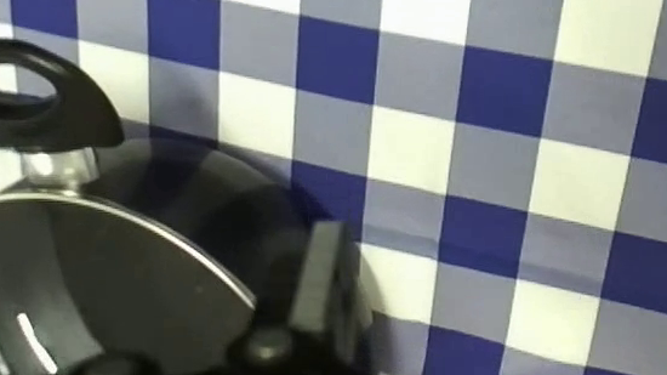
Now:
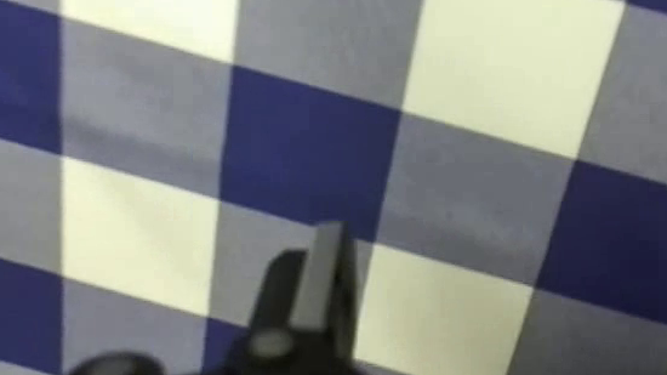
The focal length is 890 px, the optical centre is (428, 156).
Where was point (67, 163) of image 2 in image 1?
[519, 283]
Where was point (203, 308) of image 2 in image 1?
[583, 361]
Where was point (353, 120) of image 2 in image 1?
out of view
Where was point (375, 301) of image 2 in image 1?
out of view
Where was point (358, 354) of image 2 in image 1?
out of view
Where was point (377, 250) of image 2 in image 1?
out of view
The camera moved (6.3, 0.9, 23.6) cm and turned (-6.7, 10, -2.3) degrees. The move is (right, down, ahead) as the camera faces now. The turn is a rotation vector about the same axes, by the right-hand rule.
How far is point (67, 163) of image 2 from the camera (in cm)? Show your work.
Match in image 1: (519, 283)
Lens distortion: small
Corrected for the turn = (519, 283) rotated by (6.7, -10, 2.3) degrees = (360, 178)
Parallax in x = 360 - 67 = 293 px
Pixels from centre = 360 - 428 = -68 px
Depth = (focal length * move right - pixels from centre * move ahead) / parallax = (890 * 6.3 - (-68) * 23.6) / 293 = (5607 - (-1604.8)) / 293 = 7211.8 / 293 = 24.6 cm
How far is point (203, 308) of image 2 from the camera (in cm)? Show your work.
Match in image 1: (583, 361)
Lens distortion: small
Corrected for the turn = (583, 361) rotated by (6.7, -10, 2.3) degrees = (419, 254)
Parallax in x = 419 - 203 = 216 px
Pixels from centre = 419 - 428 = -9 px
Depth = (focal length * move right - pixels from centre * move ahead) / parallax = (890 * 6.3 - (-9) * 23.6) / 216 = (5607 - (-212.4)) / 216 = 5819.4 / 216 = 26.9 cm
